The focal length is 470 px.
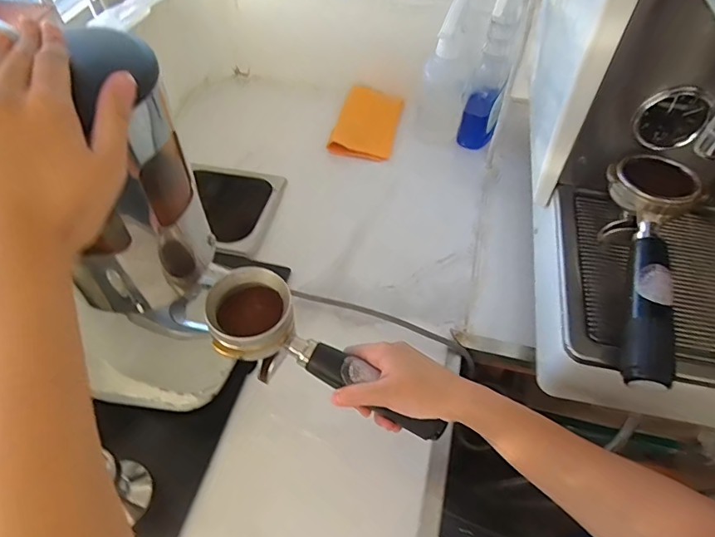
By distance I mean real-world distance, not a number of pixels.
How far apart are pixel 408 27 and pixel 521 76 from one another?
208 millimetres

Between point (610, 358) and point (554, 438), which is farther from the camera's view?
point (610, 358)

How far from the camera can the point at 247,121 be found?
864mm

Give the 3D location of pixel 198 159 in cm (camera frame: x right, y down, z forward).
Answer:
(-30.1, -20.6, 87.8)

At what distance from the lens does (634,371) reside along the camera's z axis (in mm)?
346

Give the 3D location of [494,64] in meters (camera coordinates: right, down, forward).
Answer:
(0.183, -0.272, 0.628)

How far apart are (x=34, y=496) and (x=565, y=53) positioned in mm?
680

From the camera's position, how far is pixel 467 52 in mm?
645

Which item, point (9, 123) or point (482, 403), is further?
point (482, 403)

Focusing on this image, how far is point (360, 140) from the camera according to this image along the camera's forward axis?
0.686m

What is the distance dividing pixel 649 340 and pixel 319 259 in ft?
1.179

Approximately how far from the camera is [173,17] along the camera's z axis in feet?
2.354

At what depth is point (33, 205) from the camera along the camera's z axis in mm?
209

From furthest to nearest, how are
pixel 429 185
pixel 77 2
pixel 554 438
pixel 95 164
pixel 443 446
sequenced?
pixel 77 2 → pixel 429 185 → pixel 443 446 → pixel 554 438 → pixel 95 164

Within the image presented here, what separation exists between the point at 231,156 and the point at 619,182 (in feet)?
2.263

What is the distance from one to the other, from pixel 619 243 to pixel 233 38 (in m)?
0.656

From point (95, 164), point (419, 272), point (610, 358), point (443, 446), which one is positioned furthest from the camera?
point (419, 272)

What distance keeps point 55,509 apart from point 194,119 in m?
0.779

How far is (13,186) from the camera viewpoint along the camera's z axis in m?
0.208

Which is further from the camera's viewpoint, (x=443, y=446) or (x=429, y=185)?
(x=429, y=185)

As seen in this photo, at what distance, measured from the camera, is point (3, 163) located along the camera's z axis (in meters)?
0.210

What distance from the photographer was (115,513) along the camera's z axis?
0.637ft

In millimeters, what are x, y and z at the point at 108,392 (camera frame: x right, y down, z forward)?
(-236, 118, 436)
